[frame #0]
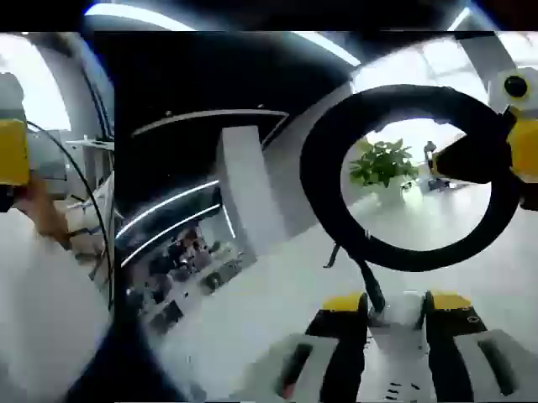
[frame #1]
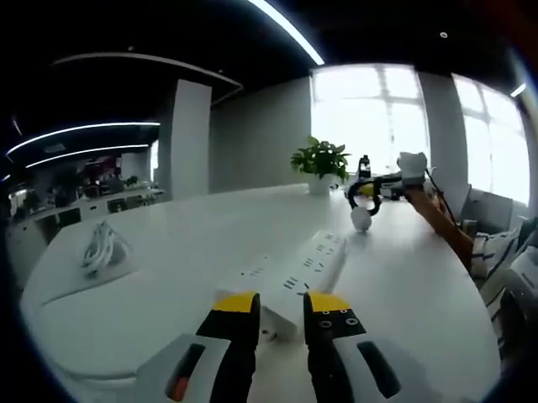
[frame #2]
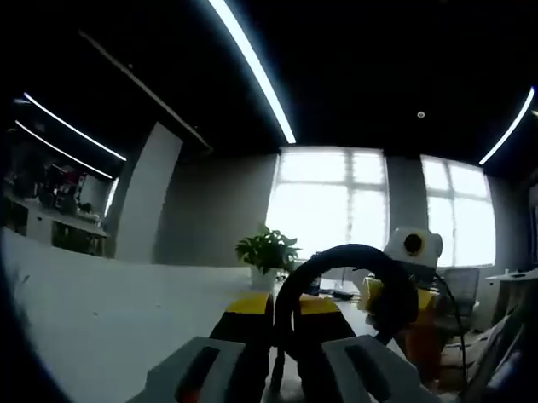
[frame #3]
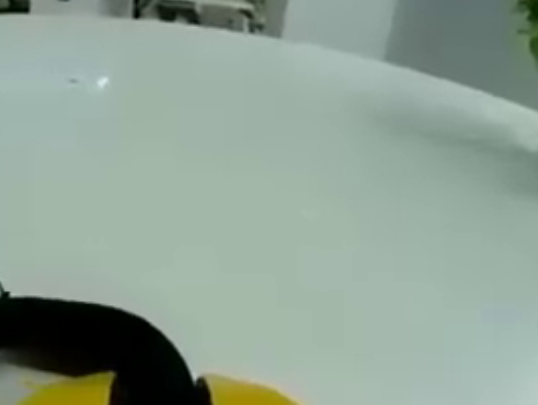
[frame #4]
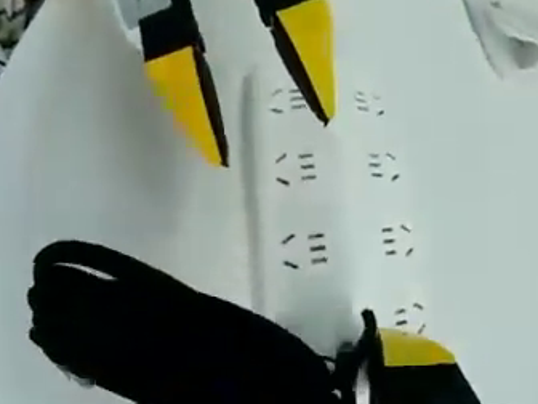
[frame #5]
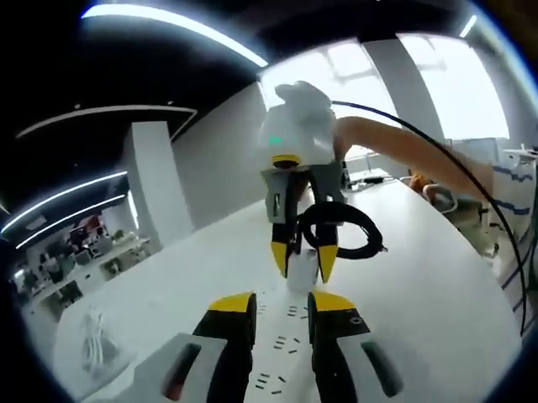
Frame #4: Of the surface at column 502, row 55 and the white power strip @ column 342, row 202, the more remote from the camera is the surface at column 502, row 55.
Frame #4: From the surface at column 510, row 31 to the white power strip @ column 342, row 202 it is 0.282 m.
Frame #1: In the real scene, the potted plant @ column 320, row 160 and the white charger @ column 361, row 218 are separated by 0.695 m, point to point.
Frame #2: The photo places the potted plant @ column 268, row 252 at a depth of 0.924 m.
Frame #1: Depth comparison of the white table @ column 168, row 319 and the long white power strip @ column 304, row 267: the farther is the long white power strip.
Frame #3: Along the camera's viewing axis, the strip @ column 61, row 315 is 0.120 m out.
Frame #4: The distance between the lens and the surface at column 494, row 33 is 0.289 m.
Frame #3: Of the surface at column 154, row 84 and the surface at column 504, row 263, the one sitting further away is the surface at column 154, row 84.
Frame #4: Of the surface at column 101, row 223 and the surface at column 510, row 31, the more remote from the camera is the surface at column 510, row 31.
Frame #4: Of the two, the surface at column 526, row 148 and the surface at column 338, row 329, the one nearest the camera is the surface at column 338, row 329.
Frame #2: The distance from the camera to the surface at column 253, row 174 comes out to 2.901 m.
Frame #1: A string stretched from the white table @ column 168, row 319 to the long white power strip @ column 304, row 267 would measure 0.154 m.
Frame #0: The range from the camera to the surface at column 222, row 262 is 0.430 m.
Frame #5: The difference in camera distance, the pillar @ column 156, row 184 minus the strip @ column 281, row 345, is 2.086 m.
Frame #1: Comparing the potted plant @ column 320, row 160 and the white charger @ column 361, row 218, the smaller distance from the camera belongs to the white charger.
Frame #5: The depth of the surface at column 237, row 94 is 2.403 m.
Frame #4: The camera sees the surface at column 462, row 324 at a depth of 0.198 m.
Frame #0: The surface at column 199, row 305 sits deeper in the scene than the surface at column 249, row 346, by 0.107 m.
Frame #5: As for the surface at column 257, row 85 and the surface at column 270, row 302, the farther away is the surface at column 257, row 85.
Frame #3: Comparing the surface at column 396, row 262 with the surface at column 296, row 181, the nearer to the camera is the surface at column 396, row 262.
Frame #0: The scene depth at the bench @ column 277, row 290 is 0.251 m.
